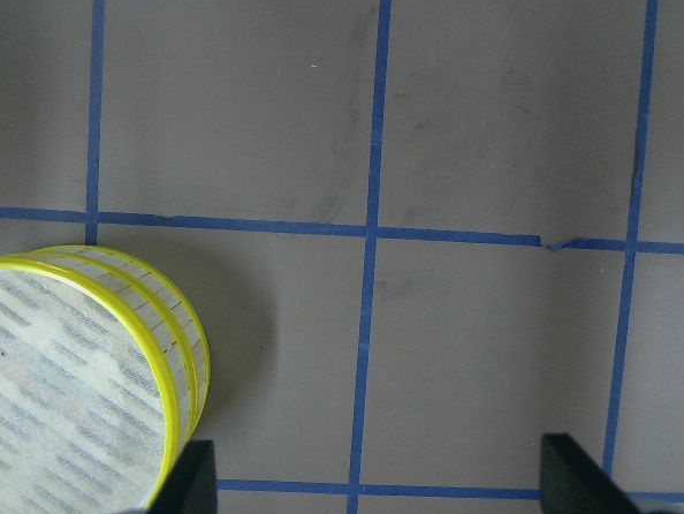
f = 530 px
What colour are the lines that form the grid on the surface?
The grid lines are blue.

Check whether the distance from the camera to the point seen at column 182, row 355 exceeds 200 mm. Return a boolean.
true

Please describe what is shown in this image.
The image shows a grey surface divided into a grid by blue lines, with a round, yellow-rimmed object partly visible at the left and dark gripper fingers at the bottom edge.

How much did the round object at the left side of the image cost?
The photo cannot show what the round object cost.

